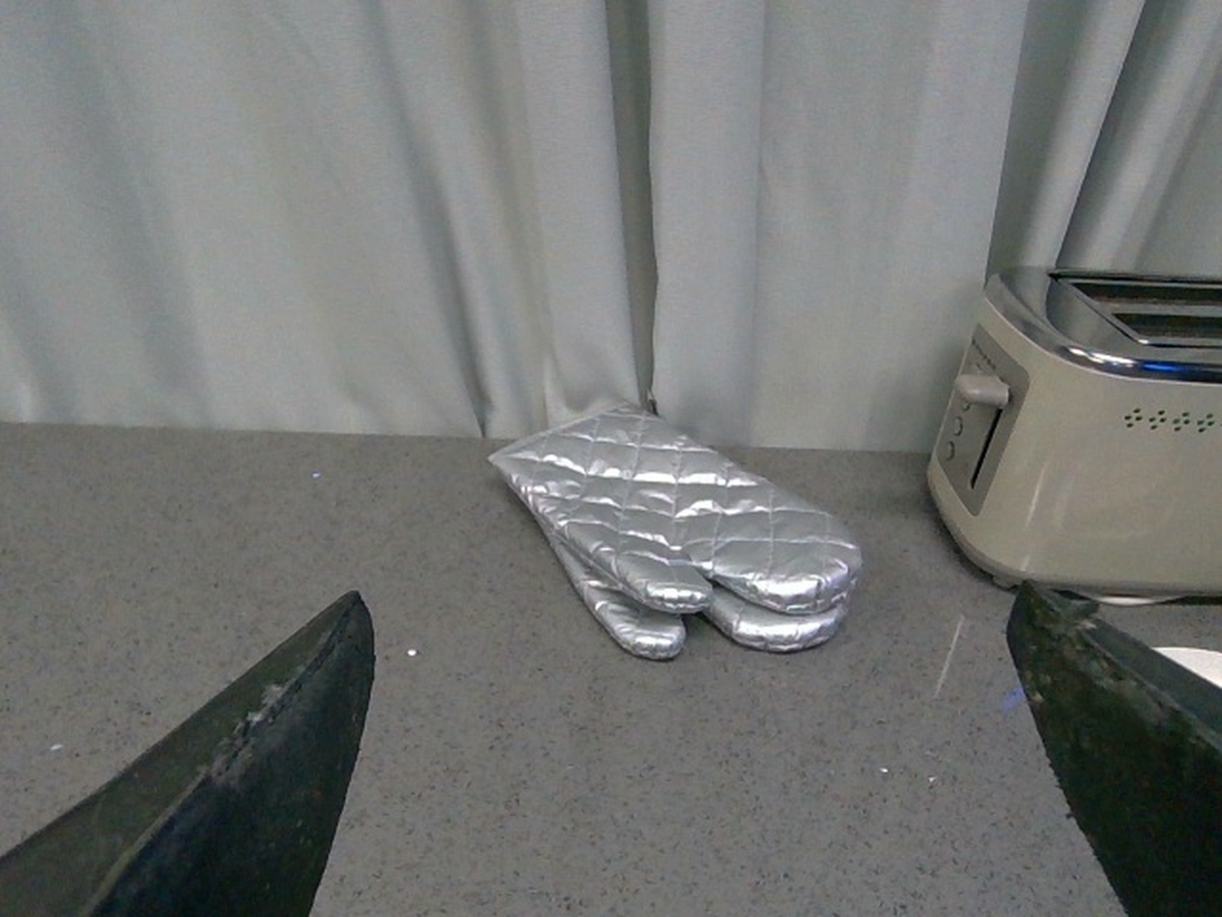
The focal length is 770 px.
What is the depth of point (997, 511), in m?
0.51
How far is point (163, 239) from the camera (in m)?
0.60
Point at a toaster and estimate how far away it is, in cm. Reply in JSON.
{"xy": [1075, 467], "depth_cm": 46.8}
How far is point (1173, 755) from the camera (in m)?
0.07
